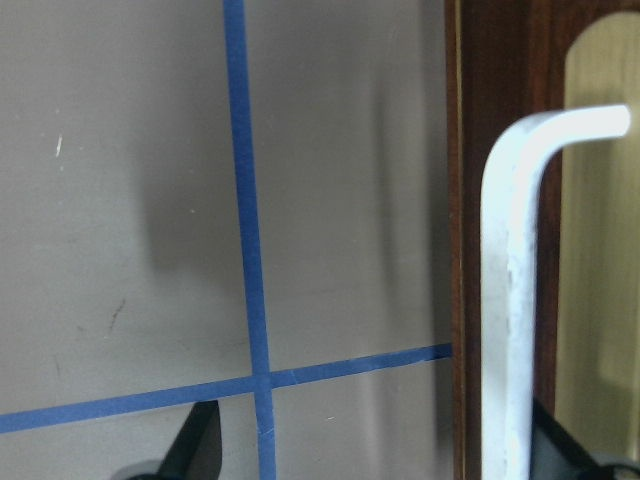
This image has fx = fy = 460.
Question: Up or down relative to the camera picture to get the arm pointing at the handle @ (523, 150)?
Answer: up

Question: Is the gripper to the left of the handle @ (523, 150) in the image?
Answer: yes

